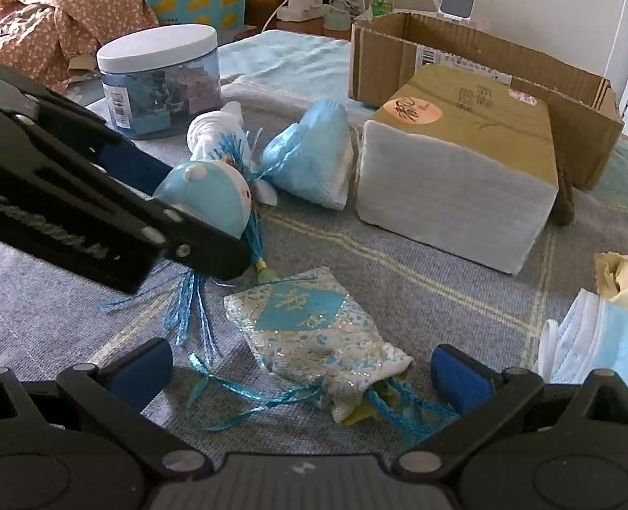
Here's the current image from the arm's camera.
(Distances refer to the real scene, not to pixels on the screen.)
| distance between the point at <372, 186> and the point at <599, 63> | 92 centimeters |
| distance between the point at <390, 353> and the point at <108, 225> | 9 centimeters |
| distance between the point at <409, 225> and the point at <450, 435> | 15 centimeters |
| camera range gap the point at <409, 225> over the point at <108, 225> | 10 centimeters |
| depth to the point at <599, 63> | 69 centimeters |
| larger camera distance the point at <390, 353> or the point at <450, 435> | The point at <390, 353> |
